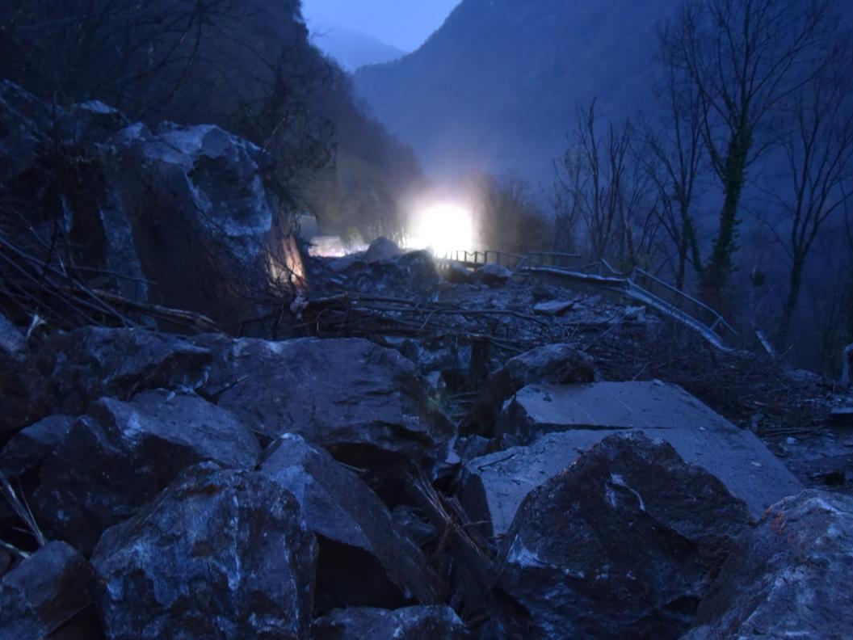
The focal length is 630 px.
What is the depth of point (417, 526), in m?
2.48
